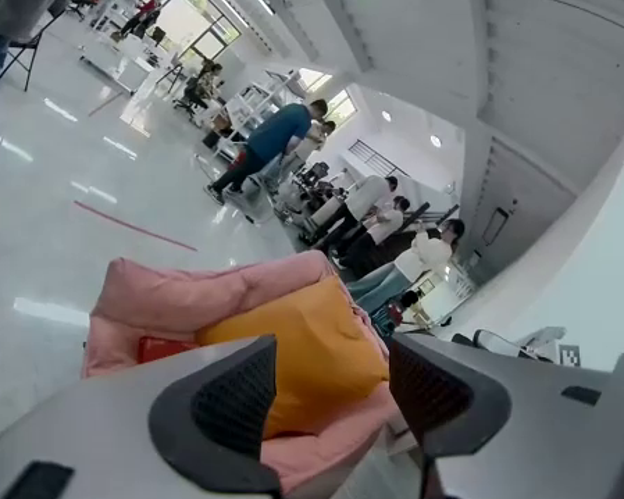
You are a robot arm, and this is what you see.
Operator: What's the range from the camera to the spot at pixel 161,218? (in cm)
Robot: It's roughly 145.9 cm from the lens.
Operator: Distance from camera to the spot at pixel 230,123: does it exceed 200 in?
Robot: Nope.
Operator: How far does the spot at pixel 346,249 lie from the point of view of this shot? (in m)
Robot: About 3.360 m.
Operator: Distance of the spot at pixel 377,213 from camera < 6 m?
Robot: Yep.
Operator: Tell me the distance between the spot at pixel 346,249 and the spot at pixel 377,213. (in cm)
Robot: I'd say 77.1 cm.
